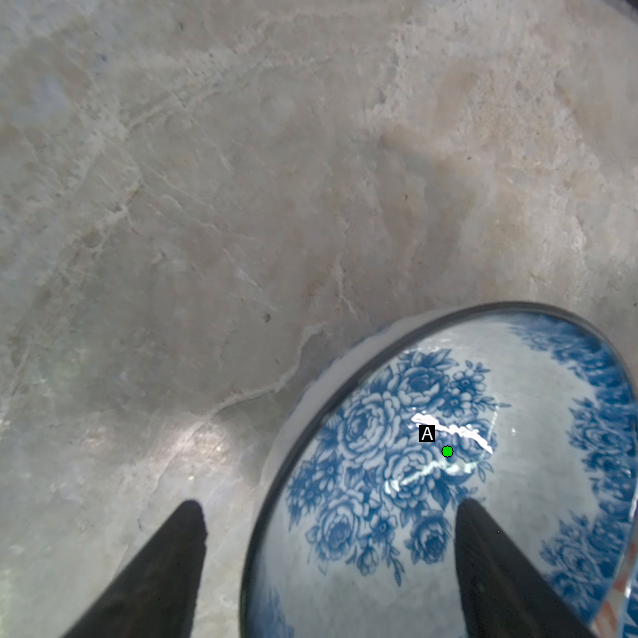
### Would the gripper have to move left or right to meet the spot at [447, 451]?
Right

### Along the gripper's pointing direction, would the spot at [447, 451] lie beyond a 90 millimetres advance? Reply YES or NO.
NO

